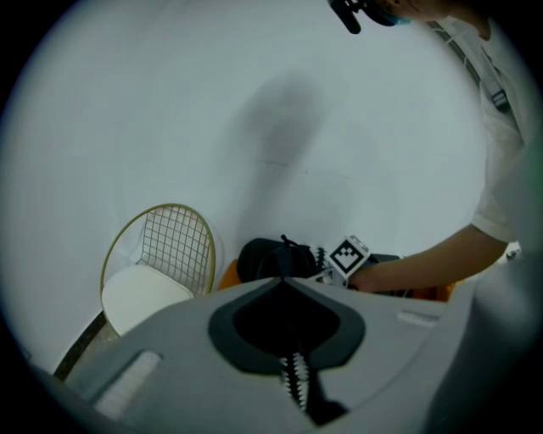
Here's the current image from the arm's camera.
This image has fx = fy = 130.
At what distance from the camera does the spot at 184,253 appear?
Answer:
Close to 50.6 cm.
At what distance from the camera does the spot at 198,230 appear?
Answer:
Close to 49.1 cm.
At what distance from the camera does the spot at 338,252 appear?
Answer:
Close to 30.5 cm.
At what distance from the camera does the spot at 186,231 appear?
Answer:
Close to 48.9 cm.
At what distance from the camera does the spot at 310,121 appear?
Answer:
Close to 38.4 cm.
